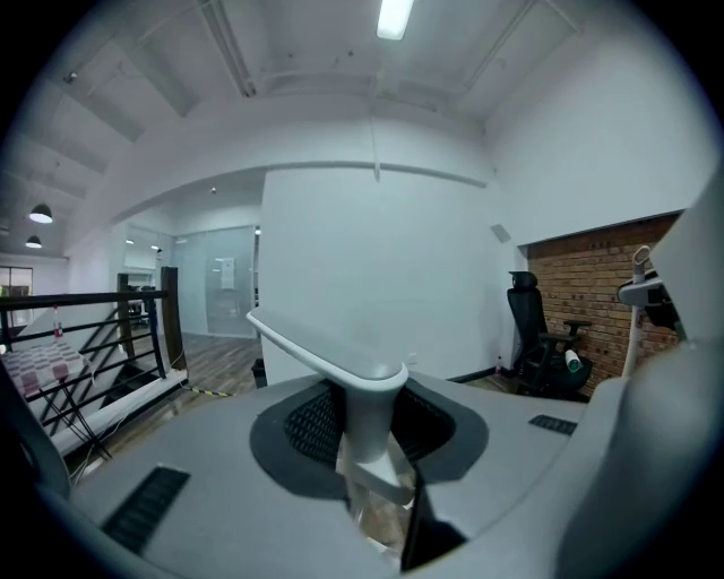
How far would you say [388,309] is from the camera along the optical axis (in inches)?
55.58

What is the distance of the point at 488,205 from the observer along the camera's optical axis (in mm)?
1546

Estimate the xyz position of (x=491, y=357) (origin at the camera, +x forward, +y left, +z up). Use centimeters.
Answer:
(152.9, -138.5, -76.3)

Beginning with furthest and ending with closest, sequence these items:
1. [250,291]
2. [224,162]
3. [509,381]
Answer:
[250,291]
[509,381]
[224,162]

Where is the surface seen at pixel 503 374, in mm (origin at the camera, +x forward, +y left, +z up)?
(1428, -1518, -946)

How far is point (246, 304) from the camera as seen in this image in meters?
3.00

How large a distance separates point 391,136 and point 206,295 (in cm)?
429.1

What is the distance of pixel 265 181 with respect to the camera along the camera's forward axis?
1283 millimetres

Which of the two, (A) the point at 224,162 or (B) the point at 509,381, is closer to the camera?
(A) the point at 224,162

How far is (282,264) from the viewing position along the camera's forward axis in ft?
4.30

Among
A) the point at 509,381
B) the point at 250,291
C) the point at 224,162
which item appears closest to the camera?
the point at 224,162

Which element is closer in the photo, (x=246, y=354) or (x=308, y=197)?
(x=308, y=197)

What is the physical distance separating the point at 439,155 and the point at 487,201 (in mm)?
729

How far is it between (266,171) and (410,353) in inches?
83.79

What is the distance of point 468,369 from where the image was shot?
1497mm

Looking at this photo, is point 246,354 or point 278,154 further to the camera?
point 246,354

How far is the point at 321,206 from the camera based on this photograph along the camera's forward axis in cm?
134.4

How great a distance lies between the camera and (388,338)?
4.628 feet

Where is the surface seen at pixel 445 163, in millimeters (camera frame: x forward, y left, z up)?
(1432, -834, 1281)

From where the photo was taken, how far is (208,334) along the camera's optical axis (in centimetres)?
288.8

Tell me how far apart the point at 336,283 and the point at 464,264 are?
120.4 centimetres

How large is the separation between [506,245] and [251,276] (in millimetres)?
4029

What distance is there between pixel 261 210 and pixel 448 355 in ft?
7.05
